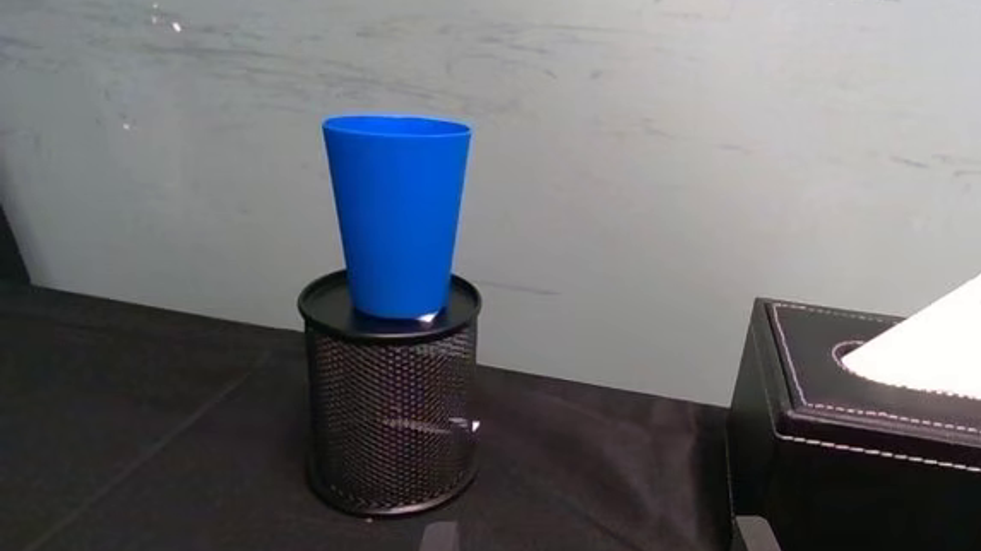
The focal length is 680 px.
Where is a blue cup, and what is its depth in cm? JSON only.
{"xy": [398, 166], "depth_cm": 26.4}
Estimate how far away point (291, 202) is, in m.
0.758
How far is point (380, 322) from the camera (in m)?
0.295
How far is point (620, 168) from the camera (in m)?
0.658
